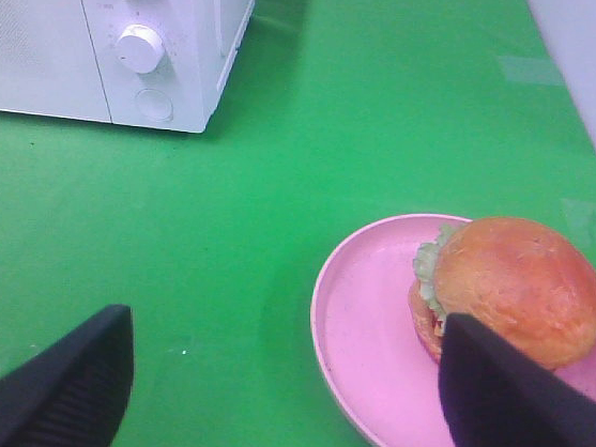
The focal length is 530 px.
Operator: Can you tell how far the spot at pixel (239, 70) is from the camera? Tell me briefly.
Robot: The camera is 0.607 meters from the spot at pixel (239, 70).
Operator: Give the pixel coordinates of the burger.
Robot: (513, 284)
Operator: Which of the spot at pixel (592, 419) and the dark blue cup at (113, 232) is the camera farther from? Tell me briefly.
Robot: This photo doesn't show any dark blue cup.
